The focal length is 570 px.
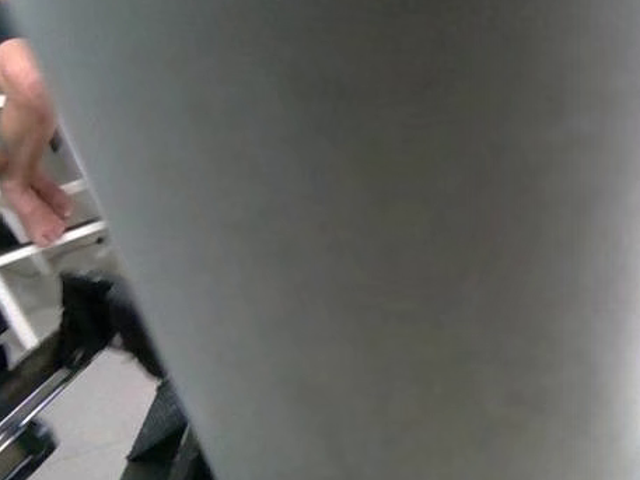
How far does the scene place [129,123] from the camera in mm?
46

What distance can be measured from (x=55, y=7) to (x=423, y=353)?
0.04 m

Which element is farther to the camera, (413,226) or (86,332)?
(86,332)

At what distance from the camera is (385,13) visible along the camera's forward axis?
0.120 feet

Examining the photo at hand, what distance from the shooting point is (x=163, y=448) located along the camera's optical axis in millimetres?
68

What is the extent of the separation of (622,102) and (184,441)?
0.185 ft

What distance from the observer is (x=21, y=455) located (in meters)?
0.16

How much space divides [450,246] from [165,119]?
0.02 metres

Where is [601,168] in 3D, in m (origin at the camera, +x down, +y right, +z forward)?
(-0.006, 0.022, 0.042)

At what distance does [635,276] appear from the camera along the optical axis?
0.158ft

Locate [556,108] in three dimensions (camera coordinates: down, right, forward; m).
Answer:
(-0.010, 0.017, 0.039)

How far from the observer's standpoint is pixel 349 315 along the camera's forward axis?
0.05m

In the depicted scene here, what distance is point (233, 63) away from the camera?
0.04m

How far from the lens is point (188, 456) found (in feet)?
0.22

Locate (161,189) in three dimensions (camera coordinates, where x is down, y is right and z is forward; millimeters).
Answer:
(-4, -13, 48)

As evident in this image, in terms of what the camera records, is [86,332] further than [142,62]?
Yes

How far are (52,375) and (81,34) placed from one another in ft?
0.48

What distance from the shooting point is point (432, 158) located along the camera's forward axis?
41mm
